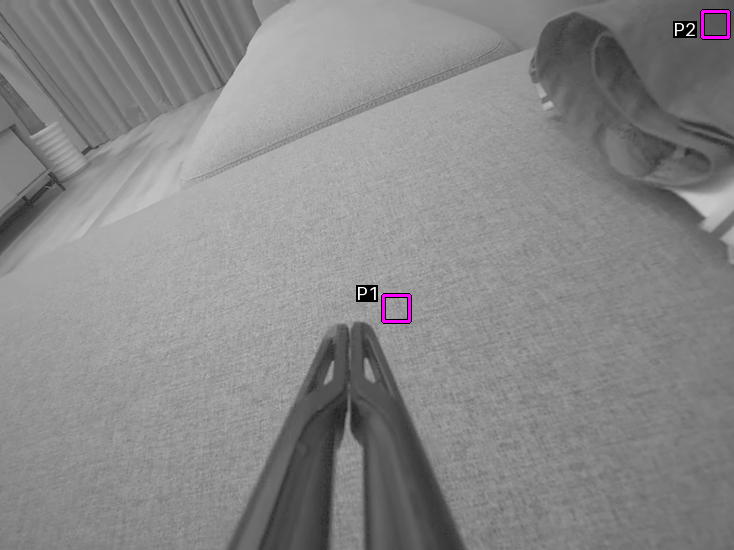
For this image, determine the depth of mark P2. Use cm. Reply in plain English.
Mark P2 has a depth from the camera of 14.8 cm.
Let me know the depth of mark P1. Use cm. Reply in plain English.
Mark P1 has a depth from the camera of 16.5 cm.
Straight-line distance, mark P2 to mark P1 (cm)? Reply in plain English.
Measured in 3D, the distance from mark P2 to mark P1 is 16.1 cm.
